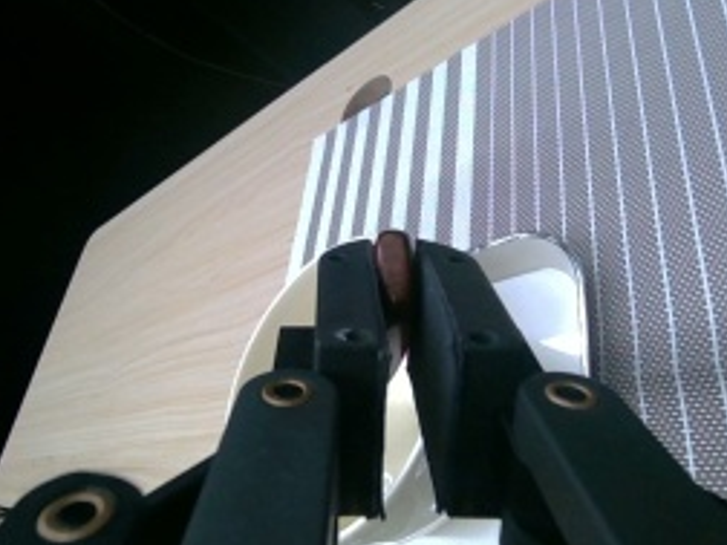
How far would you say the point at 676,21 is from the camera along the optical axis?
279 millimetres

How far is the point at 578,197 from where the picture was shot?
0.908ft

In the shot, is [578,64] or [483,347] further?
[578,64]

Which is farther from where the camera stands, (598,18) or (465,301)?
(598,18)

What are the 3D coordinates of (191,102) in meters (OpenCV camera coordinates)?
(-0.455, -0.451, 1.619)

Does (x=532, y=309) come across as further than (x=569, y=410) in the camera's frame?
Yes

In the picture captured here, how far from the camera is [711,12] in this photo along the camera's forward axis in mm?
268

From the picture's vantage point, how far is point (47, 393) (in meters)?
0.690

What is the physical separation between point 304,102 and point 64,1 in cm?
114.2

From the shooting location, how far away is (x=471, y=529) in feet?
0.800

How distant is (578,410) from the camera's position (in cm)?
6.9

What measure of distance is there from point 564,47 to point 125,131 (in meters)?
1.365

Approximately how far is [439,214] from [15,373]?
1181mm

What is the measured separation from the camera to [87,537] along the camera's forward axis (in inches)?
2.06

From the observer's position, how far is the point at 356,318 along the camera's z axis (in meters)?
0.084

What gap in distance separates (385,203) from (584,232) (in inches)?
5.49

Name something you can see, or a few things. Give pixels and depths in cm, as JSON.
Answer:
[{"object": "plate", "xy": [558, 289], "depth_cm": 26.0}]

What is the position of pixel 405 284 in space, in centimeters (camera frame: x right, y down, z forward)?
(0.7, 0.2, 10.9)
